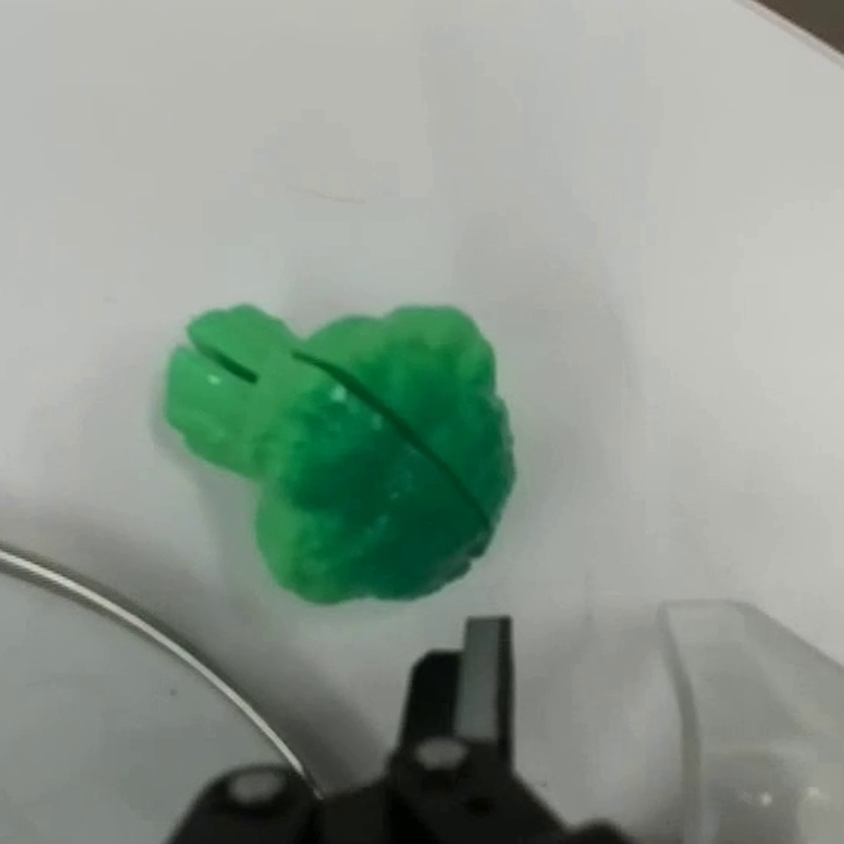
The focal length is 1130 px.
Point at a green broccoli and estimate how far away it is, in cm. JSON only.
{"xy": [402, 445], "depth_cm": 16.5}
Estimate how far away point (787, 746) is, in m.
0.212
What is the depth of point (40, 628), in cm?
21.2
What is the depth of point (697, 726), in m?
0.216
